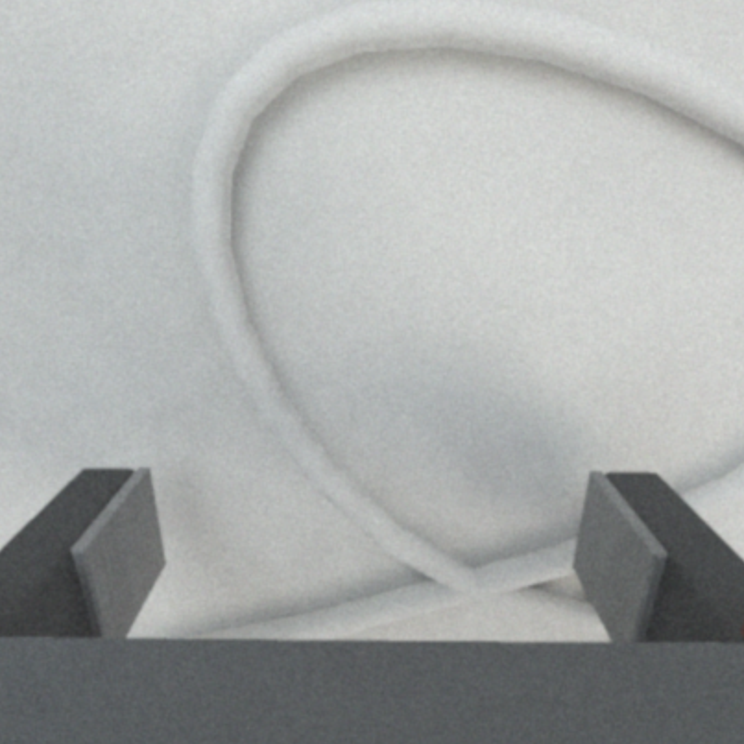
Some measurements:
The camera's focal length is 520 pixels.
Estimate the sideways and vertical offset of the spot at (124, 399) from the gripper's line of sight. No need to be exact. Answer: 5 cm left / 2 cm up
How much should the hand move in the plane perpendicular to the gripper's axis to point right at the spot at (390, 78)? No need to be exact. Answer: 0 cm right / 8 cm up
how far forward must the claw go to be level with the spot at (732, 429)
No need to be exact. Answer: 1 cm
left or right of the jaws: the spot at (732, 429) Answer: right
